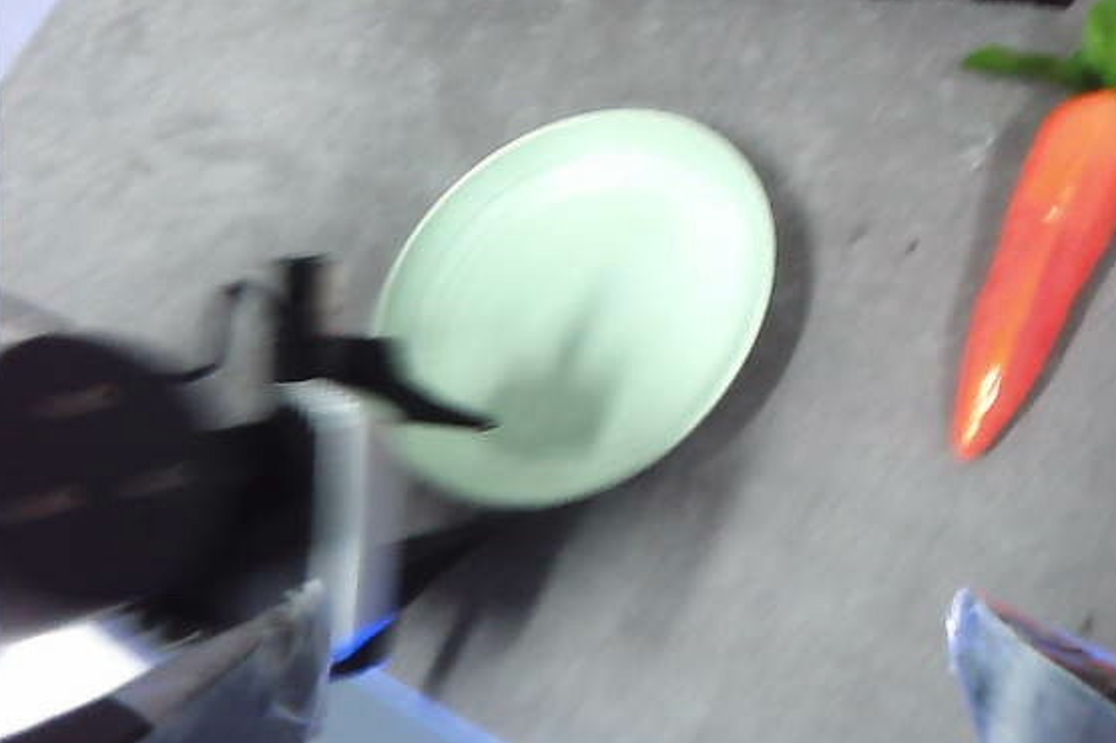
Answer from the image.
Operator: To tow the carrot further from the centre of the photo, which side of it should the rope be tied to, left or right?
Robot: right
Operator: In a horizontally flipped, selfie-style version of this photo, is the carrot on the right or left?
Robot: left
